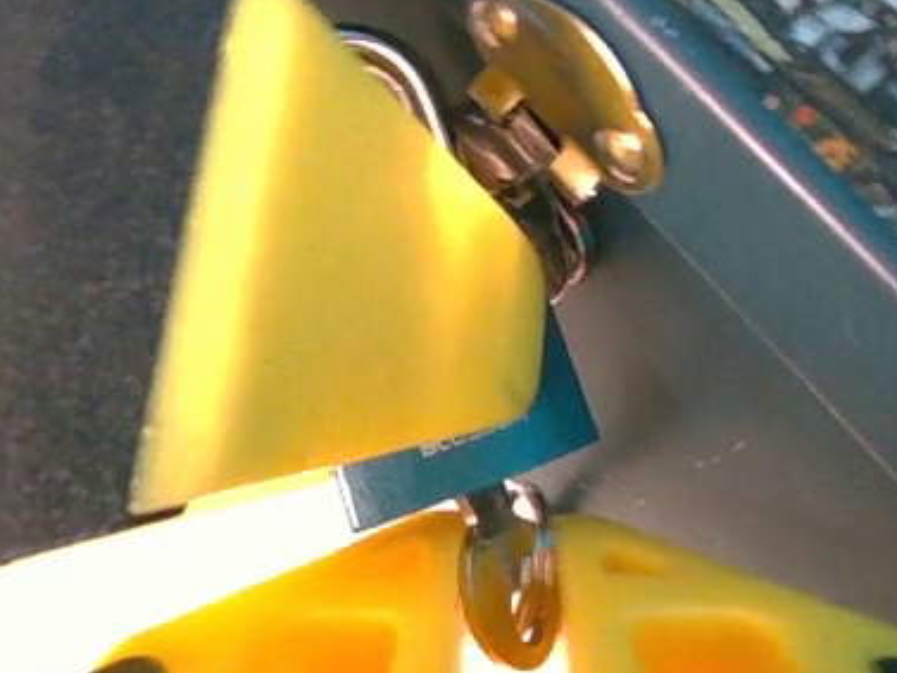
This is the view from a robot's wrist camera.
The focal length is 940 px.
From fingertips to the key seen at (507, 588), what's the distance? Approximately 0.011 m.
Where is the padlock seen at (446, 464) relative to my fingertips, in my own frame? You'd move 0.006 m left, 0.017 m up and 0.005 m back.
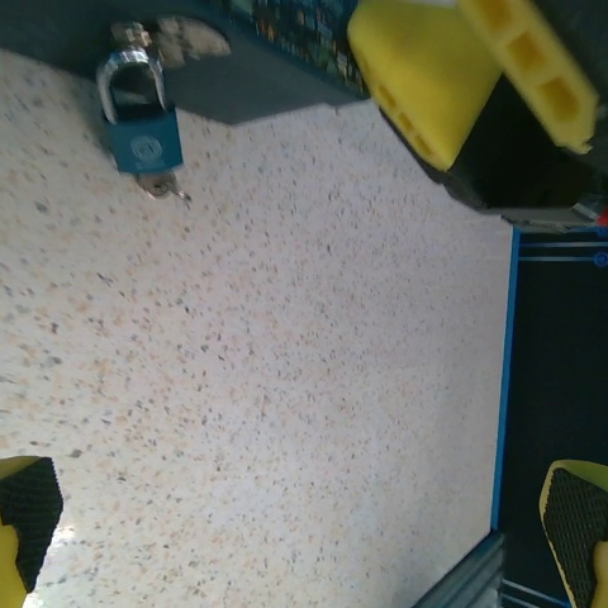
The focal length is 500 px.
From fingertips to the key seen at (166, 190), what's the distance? Approximately 0.148 m.
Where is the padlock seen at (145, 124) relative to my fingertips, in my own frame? You'd move 0.051 m left, 0.052 m up and 0.102 m forward.
